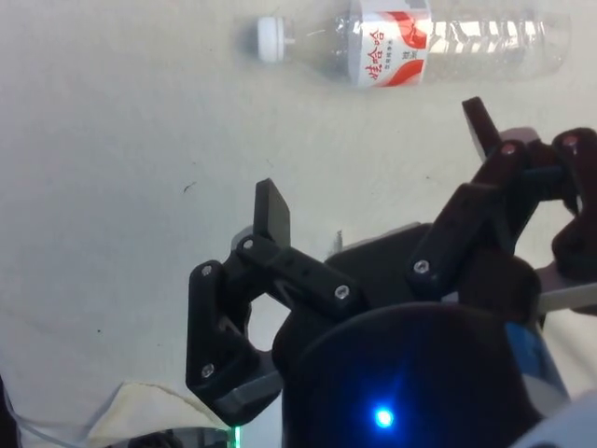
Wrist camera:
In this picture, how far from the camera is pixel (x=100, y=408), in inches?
27.5 inches

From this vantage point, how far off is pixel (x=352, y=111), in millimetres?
497 millimetres

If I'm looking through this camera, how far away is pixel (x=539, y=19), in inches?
16.1 inches

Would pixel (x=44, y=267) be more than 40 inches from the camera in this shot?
no

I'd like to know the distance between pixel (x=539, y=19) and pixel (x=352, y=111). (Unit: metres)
0.160 metres

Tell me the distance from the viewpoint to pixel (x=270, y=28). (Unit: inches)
16.2 inches

